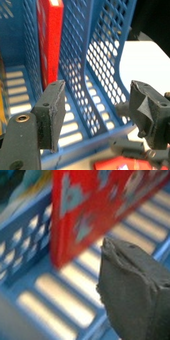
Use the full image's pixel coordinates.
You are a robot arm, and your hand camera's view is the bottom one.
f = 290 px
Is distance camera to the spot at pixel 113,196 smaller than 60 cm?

yes

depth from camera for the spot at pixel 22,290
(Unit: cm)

25.3 cm.

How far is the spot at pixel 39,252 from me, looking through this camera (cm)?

Approximately 26.2 cm.

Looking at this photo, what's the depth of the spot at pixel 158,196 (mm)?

That's 345 mm.

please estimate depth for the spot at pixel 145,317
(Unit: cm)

It's about 8.0 cm away.

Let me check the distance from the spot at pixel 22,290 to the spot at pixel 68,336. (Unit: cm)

5.4 cm or so.

